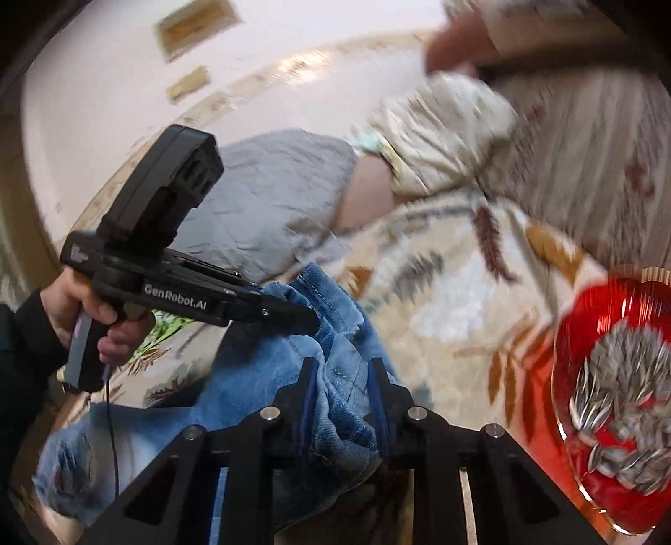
is the pants at pixel (260, 398) further away than 0.1 m from cam
Reply YES or NO. YES
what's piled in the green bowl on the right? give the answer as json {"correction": "the bowl is red, not green", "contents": "what look like striped sunflower seeds"}
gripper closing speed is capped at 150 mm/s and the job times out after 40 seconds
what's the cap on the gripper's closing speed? the gripper's closing speed is capped at 150 mm/s.
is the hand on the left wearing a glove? no, it's bare
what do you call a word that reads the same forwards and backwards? a word that reads the same both ways is called a palindrome.
Which has the larger depth value, the spot at (244, 81) or the spot at (272, 174)? spot at (244, 81)
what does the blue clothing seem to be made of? denim
